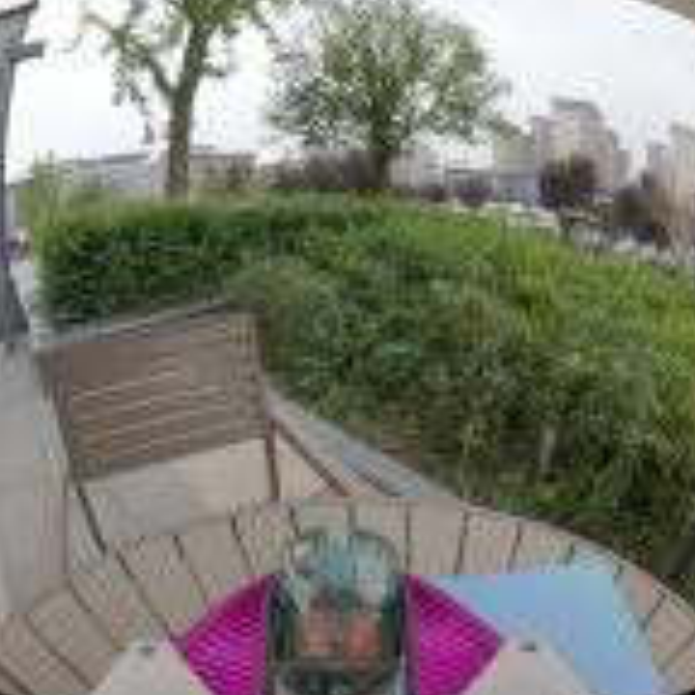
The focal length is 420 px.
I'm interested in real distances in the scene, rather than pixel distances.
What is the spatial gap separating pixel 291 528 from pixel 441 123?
6.21 meters

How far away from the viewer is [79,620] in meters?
0.28

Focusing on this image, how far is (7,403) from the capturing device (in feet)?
7.48

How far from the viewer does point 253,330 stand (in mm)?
949

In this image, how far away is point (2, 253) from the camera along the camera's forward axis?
9.751 feet

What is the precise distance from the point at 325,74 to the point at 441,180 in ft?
7.98

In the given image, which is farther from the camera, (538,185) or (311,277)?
(538,185)

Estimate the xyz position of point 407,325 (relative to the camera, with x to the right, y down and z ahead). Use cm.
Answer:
(31.6, -12.1, 221.7)

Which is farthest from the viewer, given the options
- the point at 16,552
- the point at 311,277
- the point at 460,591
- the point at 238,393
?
the point at 311,277

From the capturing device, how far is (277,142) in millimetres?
5321

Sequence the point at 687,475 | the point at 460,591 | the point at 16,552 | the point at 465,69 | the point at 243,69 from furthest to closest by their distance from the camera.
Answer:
1. the point at 465,69
2. the point at 243,69
3. the point at 16,552
4. the point at 687,475
5. the point at 460,591

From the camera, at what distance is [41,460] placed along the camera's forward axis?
1712mm

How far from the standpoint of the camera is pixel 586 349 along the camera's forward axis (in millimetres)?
1502

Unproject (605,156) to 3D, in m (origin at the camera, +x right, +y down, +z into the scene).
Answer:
(3.425, -2.759, 4.453)

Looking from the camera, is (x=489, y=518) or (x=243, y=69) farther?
(x=243, y=69)

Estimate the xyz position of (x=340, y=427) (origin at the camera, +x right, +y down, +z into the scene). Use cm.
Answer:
(-3.6, 39.9, 211.4)

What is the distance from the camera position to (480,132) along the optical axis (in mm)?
5360

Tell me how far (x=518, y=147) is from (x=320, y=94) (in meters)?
2.92

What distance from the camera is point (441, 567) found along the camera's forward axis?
0.39m

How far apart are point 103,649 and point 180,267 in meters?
3.19

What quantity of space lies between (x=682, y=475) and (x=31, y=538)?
2461 millimetres

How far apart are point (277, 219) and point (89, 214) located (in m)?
1.60
